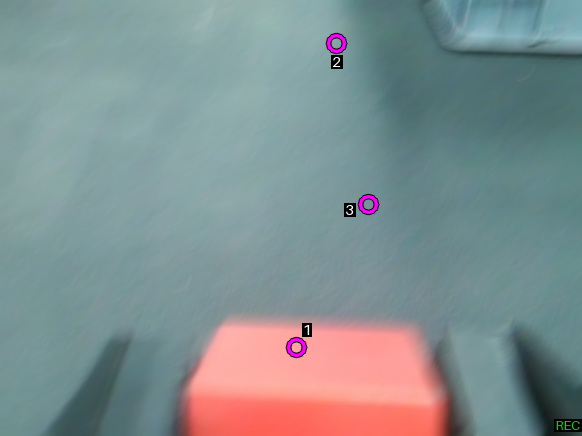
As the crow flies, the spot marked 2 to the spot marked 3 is 27 centimetres.
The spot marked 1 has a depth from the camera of 11 centimetres.
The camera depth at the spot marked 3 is 58 centimetres.
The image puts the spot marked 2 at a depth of 79 centimetres.
